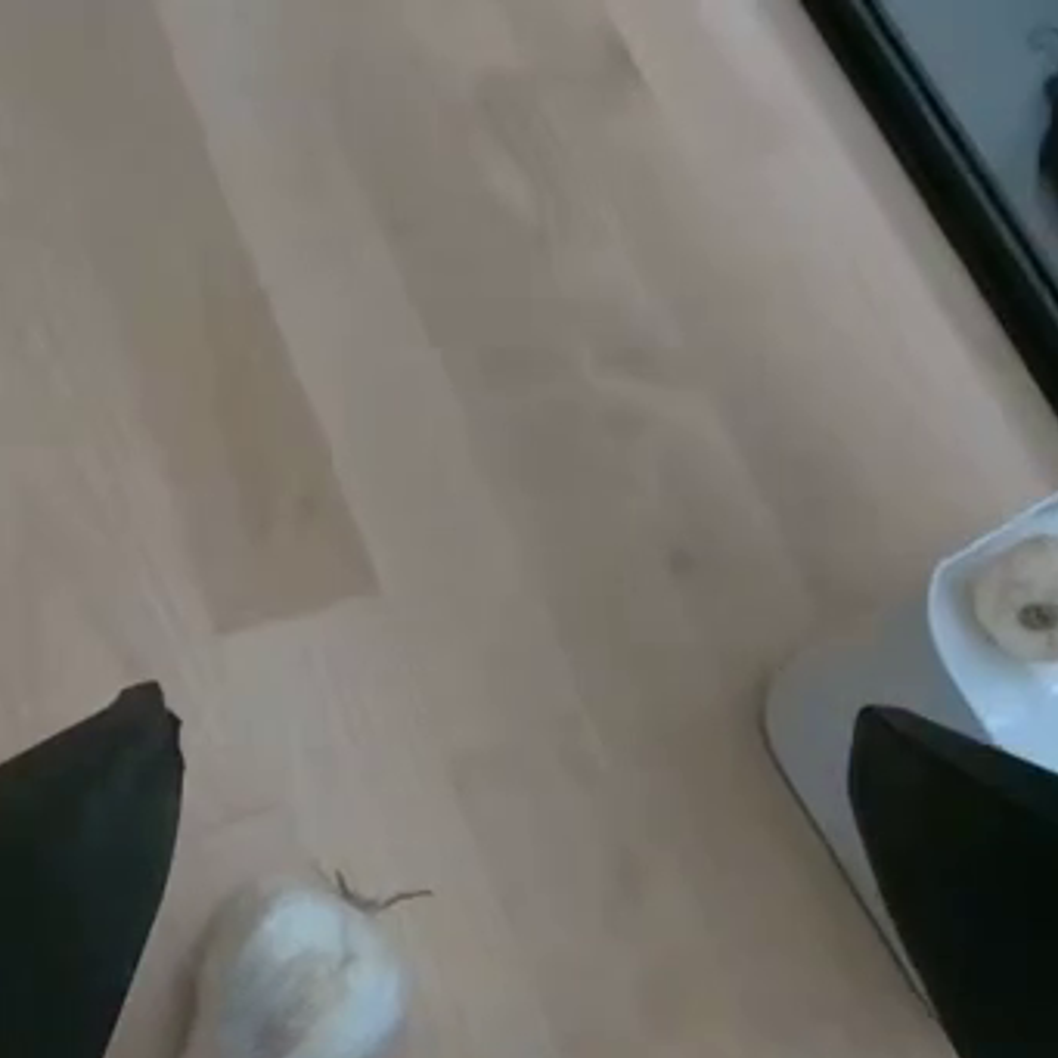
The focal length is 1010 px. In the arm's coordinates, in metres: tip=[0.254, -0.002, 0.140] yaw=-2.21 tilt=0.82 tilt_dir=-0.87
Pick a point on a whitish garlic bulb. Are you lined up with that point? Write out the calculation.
Whitish garlic bulb: pixel (1047, 591)
Spot straight below the gripper: (329, 898)
Gap right in the picture ≈ 0.213 m
Gap up in the picture ≈ 0.095 m
Picture right, in the arm's axes = (cos(yaw), sin(yaw)) = (cos(-2.21), sin(-2.21)) = (-0.597, -0.803)
Picture up, in the arm's axes = (-sin(yaw), cos(yaw)) = (0.803, -0.597)
Move = gap right * picture right + gap up * picture up = 0.213 * (-0.597, -0.803) + 0.095 * (0.803, -0.597) = (-0.051, -0.228) m
Target = tip + move = (0.254, -0.002) + (-0.051, -0.228) = (0.203, -0.230) m
Distance to move = sqrt((-0.051)^2 + (-0.228)^2) = 0.234 m
Lined up (within 0.02 m)? 0.234 >= 0.02, so no
